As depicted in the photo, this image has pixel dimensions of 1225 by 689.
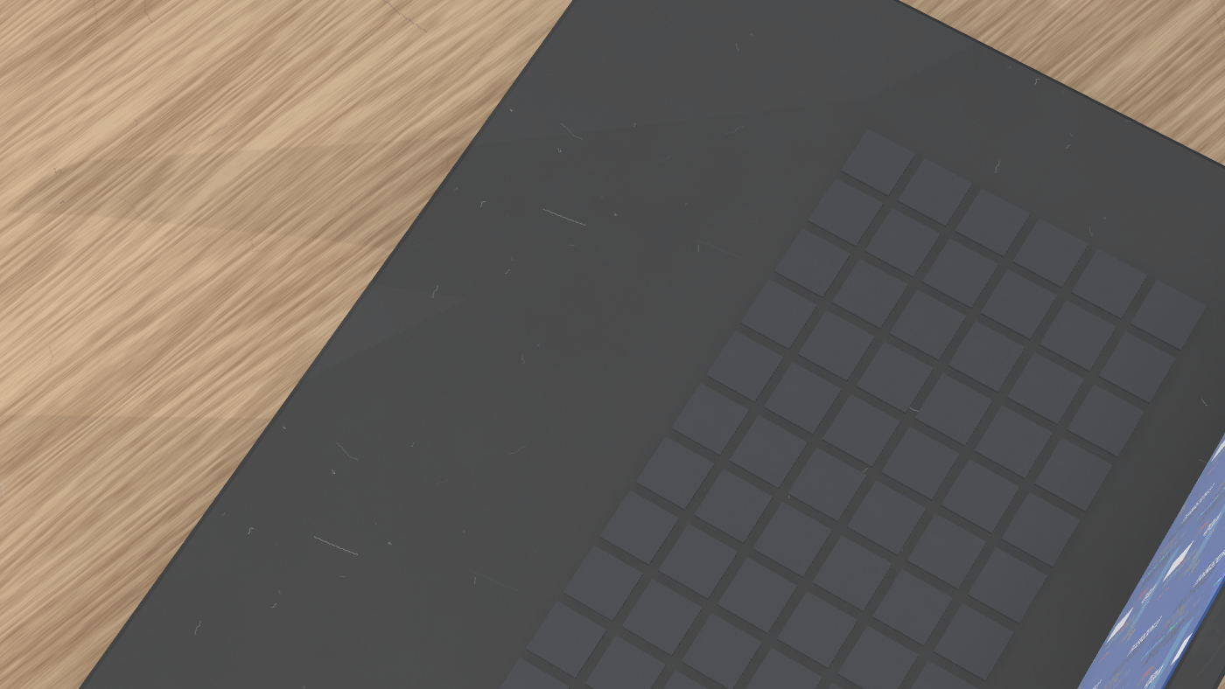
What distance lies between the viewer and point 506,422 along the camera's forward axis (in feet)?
2.65

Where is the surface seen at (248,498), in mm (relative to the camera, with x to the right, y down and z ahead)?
(-102, 43, 800)

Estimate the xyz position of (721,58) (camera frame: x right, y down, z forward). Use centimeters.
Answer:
(3.2, -8.6, 85.2)

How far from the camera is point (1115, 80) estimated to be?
85.9 cm

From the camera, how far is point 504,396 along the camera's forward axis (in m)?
0.81

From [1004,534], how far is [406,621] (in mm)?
166

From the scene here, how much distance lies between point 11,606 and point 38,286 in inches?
3.91

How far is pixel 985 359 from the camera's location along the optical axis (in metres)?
0.81

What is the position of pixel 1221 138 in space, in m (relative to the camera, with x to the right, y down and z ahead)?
(0.181, -0.061, 0.850)

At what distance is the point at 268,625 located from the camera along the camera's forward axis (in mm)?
784

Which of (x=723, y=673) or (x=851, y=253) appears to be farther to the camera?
(x=851, y=253)

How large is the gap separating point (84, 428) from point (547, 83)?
170 mm

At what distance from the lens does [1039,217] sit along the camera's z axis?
82.8 cm

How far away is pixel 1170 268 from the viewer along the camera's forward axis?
0.82 metres

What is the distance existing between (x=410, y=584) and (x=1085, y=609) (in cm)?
18.5

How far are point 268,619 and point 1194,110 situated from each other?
313 millimetres

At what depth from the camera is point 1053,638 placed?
776mm

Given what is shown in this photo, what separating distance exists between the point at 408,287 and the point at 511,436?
56 millimetres

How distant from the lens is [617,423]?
2.642ft
